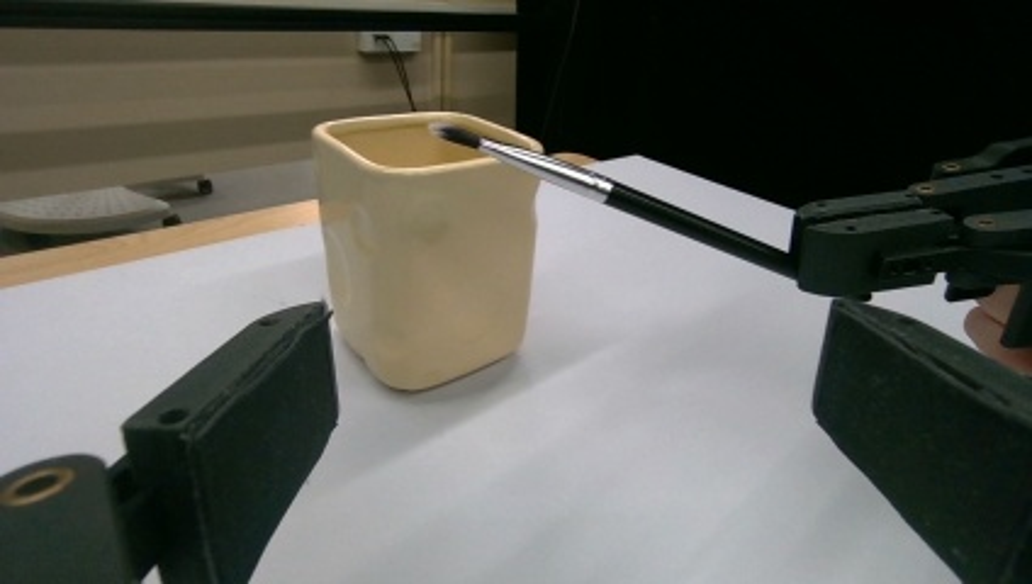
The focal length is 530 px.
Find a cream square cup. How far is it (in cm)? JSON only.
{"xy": [427, 215], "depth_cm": 19.9}
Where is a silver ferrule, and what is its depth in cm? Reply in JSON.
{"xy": [548, 169], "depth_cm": 15.4}
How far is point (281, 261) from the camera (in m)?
0.346
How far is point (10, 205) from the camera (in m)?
1.517
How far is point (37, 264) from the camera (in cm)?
35.8
